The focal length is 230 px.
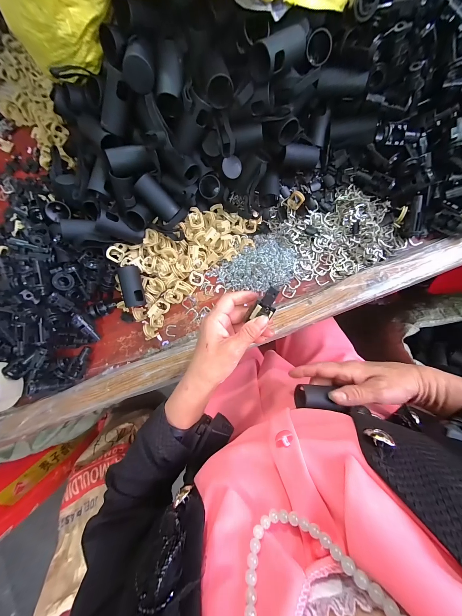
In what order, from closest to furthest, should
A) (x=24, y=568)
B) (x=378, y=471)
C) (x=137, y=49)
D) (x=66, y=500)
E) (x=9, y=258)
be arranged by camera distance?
(x=378, y=471) → (x=137, y=49) → (x=9, y=258) → (x=66, y=500) → (x=24, y=568)

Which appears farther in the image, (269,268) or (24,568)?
(24,568)

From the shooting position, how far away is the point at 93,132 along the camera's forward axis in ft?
0.956

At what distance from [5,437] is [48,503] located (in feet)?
4.606

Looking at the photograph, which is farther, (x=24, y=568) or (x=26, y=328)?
(x=24, y=568)

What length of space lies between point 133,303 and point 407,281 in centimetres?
40.9

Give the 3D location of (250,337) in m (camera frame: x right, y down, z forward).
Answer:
(0.021, 0.031, 0.240)

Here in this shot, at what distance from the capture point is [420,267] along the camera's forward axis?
33.0 centimetres

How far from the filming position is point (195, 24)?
0.803 feet

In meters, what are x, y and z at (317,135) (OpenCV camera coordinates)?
(0.129, -0.256, 0.336)

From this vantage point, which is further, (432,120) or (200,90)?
(432,120)

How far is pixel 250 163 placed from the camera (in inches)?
12.74

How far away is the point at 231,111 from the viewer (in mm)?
276

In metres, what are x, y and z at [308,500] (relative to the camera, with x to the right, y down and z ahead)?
(0.052, 0.130, 0.152)

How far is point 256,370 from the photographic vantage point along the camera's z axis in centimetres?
41.2

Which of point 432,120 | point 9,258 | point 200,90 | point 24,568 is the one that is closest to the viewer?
point 200,90

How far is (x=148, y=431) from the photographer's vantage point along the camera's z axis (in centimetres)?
25.0

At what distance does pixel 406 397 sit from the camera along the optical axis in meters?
0.241

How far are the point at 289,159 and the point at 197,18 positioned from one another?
17.4 cm

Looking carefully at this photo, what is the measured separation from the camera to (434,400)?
249 mm

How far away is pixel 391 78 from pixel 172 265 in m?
0.380

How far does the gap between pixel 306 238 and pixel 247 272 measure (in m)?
0.107

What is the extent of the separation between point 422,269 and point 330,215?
154mm
